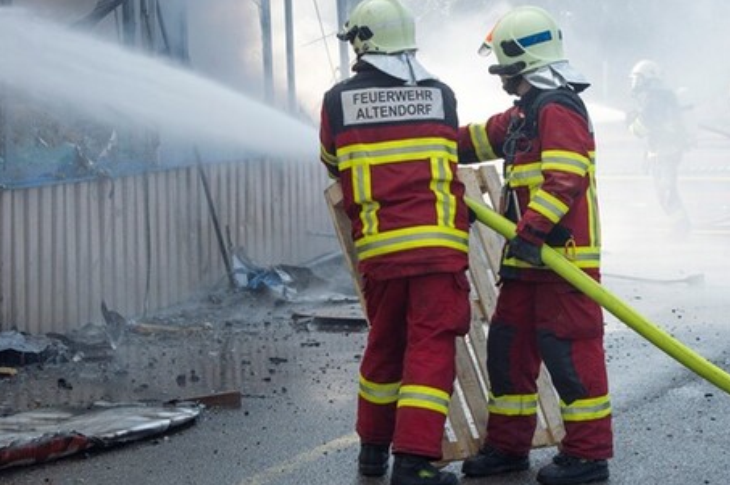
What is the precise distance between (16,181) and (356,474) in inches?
152

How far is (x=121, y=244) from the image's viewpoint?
928 cm

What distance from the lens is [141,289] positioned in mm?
9450

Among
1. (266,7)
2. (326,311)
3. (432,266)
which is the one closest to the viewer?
(432,266)

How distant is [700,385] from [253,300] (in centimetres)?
387

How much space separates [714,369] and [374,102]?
162 cm

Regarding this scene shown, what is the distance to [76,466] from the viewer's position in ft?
18.7

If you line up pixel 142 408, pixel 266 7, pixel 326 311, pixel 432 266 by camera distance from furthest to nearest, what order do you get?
pixel 266 7 > pixel 326 311 > pixel 142 408 > pixel 432 266

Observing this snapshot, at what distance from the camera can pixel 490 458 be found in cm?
558

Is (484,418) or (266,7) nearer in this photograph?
(484,418)

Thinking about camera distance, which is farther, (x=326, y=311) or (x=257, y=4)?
(x=257, y=4)

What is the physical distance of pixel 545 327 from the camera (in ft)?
18.1

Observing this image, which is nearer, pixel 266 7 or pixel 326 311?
pixel 326 311

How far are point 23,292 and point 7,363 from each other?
68 centimetres

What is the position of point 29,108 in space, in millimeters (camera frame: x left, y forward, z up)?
(2145, 9054, 856)

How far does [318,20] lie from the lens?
14359mm

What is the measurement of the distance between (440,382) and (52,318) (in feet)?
12.8

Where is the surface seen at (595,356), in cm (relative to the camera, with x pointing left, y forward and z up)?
(-89, 550, -44)

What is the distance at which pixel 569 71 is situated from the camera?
18.6 ft

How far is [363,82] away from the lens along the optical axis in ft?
17.8

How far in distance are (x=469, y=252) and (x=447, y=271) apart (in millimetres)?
652

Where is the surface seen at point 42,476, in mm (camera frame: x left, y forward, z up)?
(1259, 5554, -912)

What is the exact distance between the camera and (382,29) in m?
5.46
